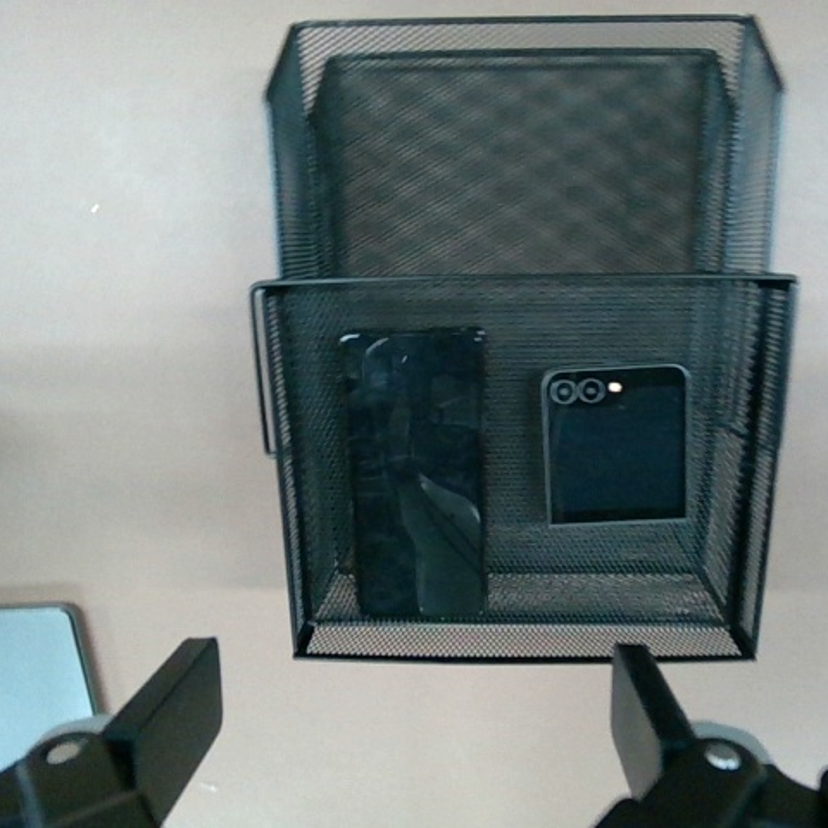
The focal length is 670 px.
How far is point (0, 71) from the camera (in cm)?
43.2
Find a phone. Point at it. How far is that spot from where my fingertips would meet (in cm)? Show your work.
Where the fingertips would meet: at (422, 659), depth ≈ 16.4 cm
Phone: at (414, 383), depth ≈ 33.3 cm
Forward = object depth − fingertip depth = 33.3 − 16.4 = 16.9 cm
Right of the fingertips ≈ -1.5 cm
Down from the fingertips ≈ -7.6 cm
Total distance = √(forward² + right² + down²) = √(16.9² + (-1.5)² + (-7.6)²) = 18.6 cm
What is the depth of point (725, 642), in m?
0.355
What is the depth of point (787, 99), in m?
0.422
